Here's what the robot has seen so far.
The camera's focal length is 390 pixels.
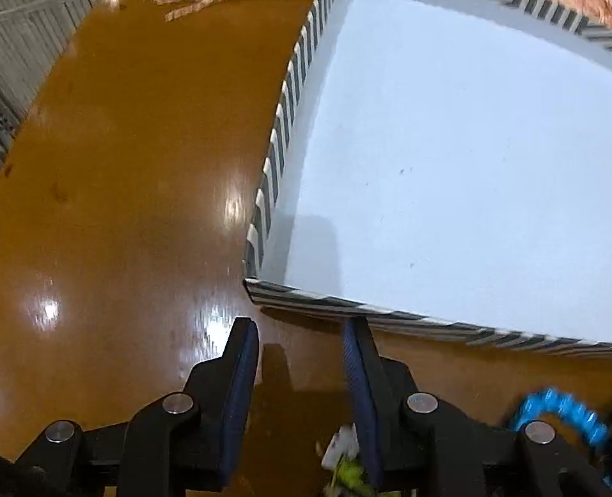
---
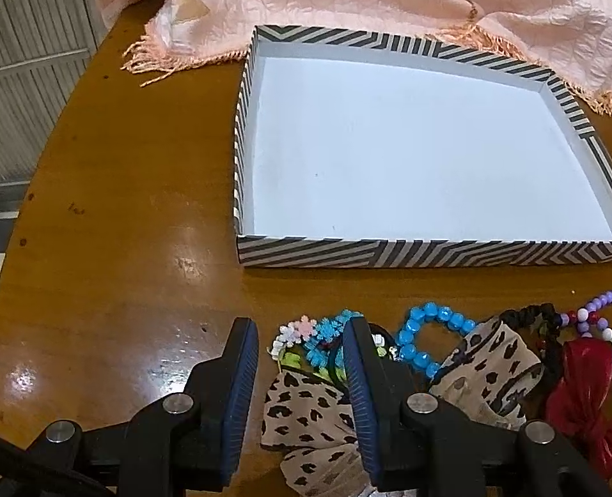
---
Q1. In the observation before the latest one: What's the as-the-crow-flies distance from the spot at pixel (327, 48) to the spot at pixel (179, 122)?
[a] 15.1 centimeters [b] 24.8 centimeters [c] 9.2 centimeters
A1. [c]

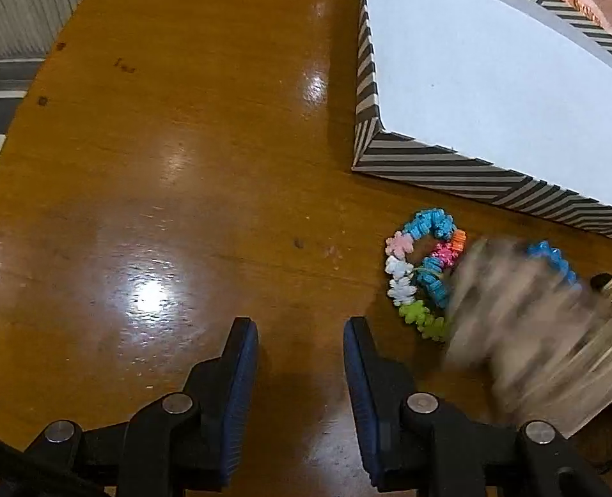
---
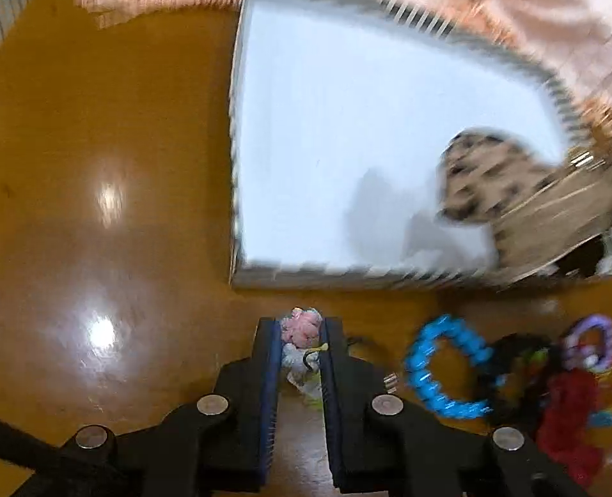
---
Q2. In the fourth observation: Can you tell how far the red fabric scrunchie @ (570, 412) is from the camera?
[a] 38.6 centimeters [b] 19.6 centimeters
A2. [b]

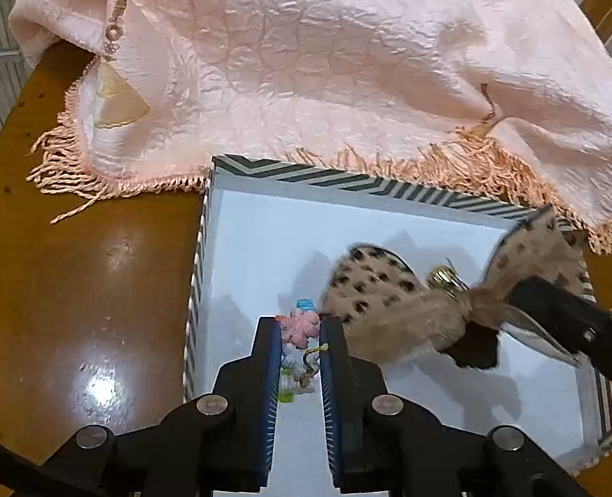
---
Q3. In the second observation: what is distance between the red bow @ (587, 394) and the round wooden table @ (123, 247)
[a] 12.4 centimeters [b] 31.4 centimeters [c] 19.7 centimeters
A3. [b]

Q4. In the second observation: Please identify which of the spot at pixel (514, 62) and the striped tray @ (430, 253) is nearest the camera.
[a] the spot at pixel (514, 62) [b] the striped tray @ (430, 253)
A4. [b]

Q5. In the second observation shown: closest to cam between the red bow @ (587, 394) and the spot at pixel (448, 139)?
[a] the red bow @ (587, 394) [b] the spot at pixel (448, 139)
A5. [a]

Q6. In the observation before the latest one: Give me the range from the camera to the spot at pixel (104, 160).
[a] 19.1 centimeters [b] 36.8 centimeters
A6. [a]

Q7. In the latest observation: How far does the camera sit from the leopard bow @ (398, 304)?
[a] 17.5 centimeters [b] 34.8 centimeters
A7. [a]

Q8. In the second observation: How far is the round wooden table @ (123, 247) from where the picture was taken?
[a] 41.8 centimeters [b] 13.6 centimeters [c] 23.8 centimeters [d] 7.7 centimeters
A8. [c]

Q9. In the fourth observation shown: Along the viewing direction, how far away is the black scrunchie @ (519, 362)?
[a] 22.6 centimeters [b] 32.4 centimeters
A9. [a]

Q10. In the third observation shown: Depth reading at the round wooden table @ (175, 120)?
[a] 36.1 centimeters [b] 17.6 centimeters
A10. [b]

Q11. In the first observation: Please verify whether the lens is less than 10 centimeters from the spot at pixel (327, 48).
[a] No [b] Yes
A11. [a]

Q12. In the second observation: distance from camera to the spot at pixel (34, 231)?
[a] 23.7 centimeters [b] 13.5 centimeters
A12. [a]

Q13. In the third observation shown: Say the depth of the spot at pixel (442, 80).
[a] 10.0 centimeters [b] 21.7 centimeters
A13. [b]

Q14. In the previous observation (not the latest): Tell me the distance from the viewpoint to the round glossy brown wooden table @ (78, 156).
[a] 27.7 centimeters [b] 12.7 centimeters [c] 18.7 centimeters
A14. [c]

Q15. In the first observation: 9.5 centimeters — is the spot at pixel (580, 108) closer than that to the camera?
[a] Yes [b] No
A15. [b]

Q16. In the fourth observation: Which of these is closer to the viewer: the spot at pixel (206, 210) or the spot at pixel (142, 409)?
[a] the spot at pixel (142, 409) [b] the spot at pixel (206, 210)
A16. [a]

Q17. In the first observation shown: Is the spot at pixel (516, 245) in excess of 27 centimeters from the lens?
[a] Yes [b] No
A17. [b]

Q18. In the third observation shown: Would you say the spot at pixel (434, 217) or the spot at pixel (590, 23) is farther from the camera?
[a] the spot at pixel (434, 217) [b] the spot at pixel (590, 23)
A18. [b]

